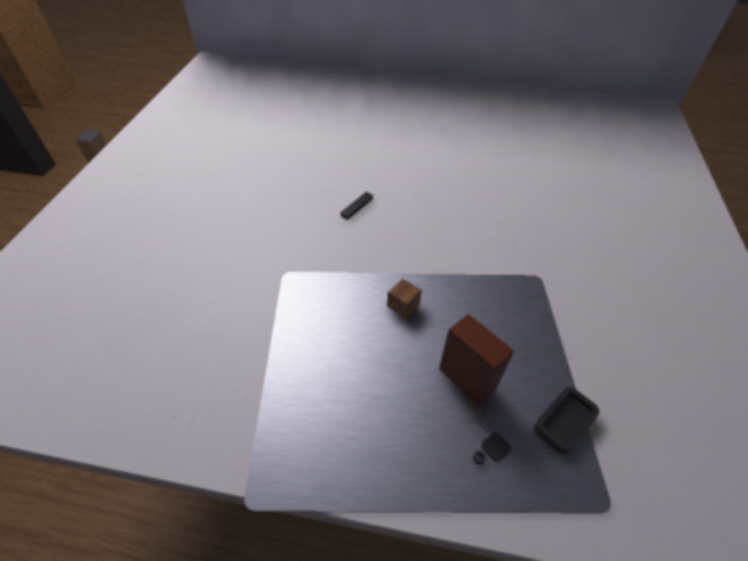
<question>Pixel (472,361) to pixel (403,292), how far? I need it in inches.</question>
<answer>6 in.</answer>
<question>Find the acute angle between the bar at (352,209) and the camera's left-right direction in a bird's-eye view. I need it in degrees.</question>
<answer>53°.</answer>
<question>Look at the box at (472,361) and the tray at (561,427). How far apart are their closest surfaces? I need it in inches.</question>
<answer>2 in.</answer>
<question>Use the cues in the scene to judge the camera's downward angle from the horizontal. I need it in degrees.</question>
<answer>50°.</answer>
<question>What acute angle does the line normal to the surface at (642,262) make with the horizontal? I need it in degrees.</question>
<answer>90°.</answer>
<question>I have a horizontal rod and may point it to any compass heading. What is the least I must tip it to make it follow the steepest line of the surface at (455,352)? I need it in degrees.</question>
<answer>90°.</answer>
